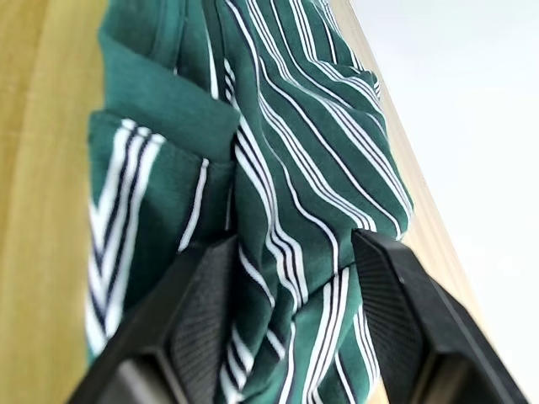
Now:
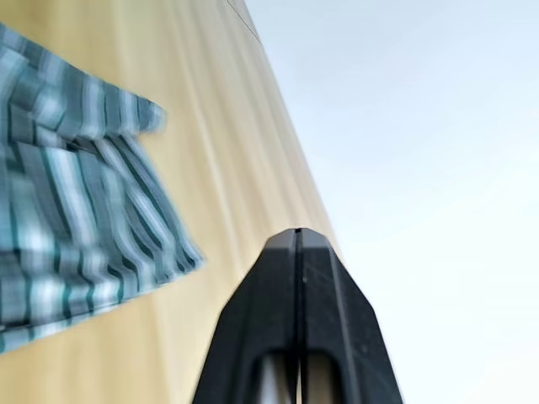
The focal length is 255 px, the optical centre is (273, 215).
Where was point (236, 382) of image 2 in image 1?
on the gripper
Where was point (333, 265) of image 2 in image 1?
on the gripper
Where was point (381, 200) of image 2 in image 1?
out of view
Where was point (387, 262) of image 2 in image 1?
out of view
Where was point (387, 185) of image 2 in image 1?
out of view
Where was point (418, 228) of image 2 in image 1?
out of view
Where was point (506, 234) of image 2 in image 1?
out of view
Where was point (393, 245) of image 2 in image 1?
out of view
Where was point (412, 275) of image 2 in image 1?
out of view
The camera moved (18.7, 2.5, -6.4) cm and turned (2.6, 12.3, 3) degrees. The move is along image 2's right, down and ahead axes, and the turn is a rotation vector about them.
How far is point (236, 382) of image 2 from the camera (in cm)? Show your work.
In image 1: it moves with the camera, so can't triangulate
Depth by eye ≈ 5.2 cm
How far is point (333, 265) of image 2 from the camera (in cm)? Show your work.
In image 1: it moves with the camera, so can't triangulate
Depth by eye ≈ 6.6 cm
